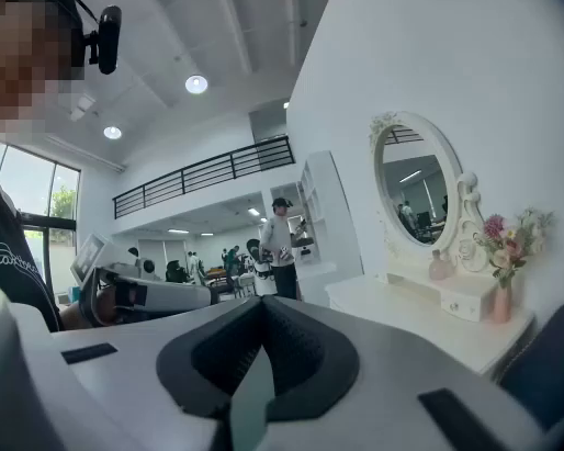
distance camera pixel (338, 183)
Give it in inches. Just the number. 61.4
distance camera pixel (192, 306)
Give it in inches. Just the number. 5.5
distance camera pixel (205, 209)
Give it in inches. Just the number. 155.8
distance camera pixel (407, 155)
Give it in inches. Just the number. 26.0
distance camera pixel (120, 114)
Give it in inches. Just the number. 113.2
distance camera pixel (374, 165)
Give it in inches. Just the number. 34.7
